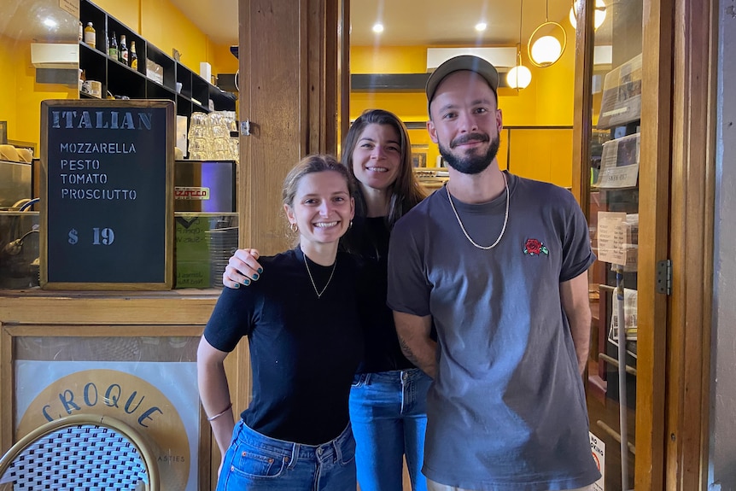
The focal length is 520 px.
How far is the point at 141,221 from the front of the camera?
1.60m

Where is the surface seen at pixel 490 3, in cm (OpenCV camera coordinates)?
(115, -226, 491)

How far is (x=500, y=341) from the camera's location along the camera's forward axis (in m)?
1.11

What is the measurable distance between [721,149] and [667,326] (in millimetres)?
500

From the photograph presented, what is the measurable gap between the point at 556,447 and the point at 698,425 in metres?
0.60

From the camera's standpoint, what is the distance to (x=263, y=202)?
5.08ft

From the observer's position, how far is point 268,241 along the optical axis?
1556mm

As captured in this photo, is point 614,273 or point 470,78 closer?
point 470,78

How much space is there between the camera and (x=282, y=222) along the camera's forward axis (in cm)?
154

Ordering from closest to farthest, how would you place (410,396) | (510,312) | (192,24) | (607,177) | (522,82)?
1. (510,312)
2. (410,396)
3. (607,177)
4. (192,24)
5. (522,82)

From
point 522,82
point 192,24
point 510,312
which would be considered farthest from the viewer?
point 522,82

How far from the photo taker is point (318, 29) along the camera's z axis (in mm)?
1548

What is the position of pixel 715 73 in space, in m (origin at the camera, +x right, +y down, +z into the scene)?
(0.93, -0.46, 1.40)

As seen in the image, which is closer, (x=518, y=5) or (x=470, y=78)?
(x=470, y=78)

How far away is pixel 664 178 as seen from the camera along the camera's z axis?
1480 millimetres

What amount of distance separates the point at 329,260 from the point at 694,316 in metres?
1.02

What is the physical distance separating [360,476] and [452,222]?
2.38ft

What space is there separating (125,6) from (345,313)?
3.58 meters

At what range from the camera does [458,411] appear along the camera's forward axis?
3.68ft

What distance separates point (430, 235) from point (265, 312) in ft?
1.32

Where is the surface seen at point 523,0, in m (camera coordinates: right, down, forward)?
(1.44, -2.26, 4.84)

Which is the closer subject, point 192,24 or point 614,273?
point 614,273

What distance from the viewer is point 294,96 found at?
5.03ft
